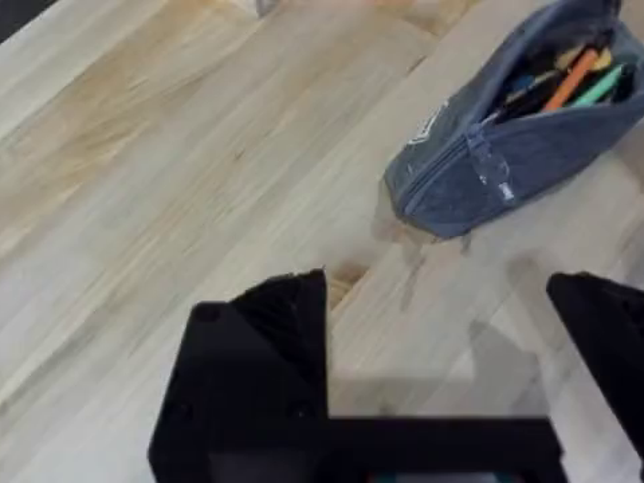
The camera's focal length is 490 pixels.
range to the orange pen @ (x=573, y=81): 36.8 centimetres
the spot at pixel (x=70, y=305) camera range: 37.4 centimetres
depth order the spot at pixel (x=20, y=224) vs the bag @ (x=522, y=132) - farther: the spot at pixel (x=20, y=224)
camera range to the spot at pixel (x=137, y=133): 42.4 centimetres
far object the spot at pixel (x=203, y=106) vs the spot at pixel (x=8, y=412): the spot at pixel (x=203, y=106)
the spot at pixel (x=99, y=252) depth from viewpoint: 38.7 centimetres
the spot at pixel (x=196, y=138) camera range: 41.9 centimetres
